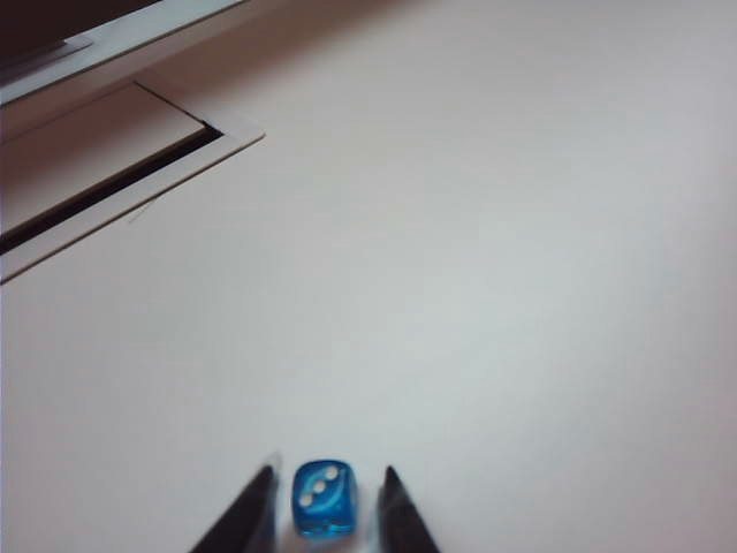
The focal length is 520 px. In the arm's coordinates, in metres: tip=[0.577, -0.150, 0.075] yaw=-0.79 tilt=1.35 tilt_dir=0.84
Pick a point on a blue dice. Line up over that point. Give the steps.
Blue dice: pixel (325, 500)
Going straight down, the gripper lands at: (334, 500)
Gap right in the image ≈ -0.003 m
Gap up in the image ≈ 0.000 m
Image right, in the arm's axes = (cos(yaw), sin(yaw)) = (cos(-0.79), sin(-0.79)) = (0.704, -0.710)
Image up, in the arm's axes = (-sin(yaw), cos(yaw)) = (0.710, 0.704)
Move = gap right · image right + gap up · image up = -0.003 · (0.704, -0.710) + 0.000 · (0.710, 0.704) = (-0.002, 0.002) m
New position = tip + move = (0.577, -0.150) + (-0.002, 0.002) = (0.575, -0.148) m
Distance to move = √((-0.002)² + 0.002²) = 0.003 m
Lined up already (within 0.02 m)? 0.003 < 0.02, so yes
